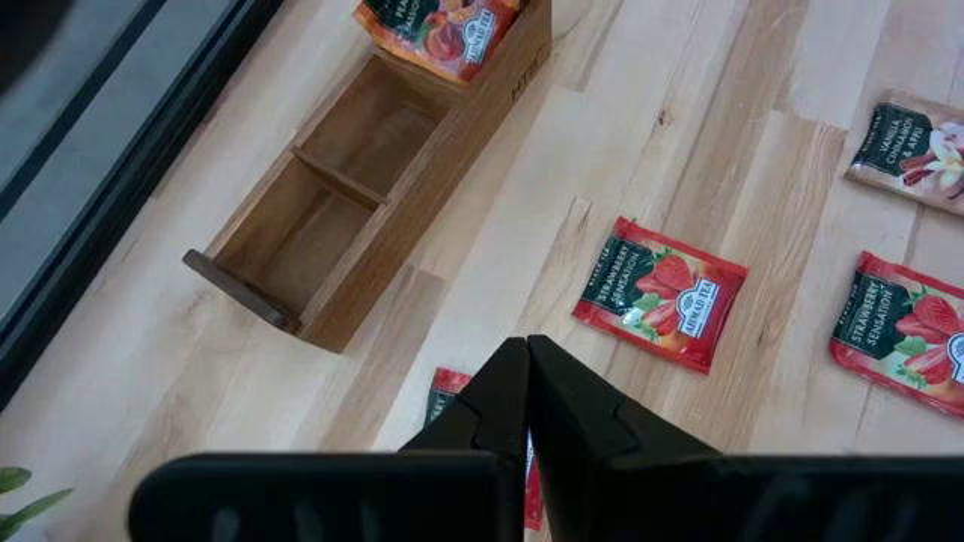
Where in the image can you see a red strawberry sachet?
(658, 294)

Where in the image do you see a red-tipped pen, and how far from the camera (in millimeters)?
No red-tipped pen in this image

